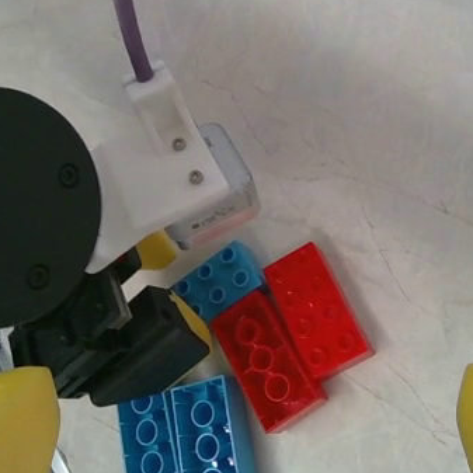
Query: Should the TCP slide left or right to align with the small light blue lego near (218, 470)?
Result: left
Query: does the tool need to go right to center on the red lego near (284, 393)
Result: yes
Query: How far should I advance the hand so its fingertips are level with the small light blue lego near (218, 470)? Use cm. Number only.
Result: 10.9
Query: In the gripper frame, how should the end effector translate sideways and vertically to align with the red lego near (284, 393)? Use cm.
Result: right 1.6, down 13.8
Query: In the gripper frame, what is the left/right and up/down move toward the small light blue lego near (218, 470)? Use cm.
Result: left 1.6, down 16.8
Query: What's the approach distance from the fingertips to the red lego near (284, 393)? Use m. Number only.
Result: 0.129
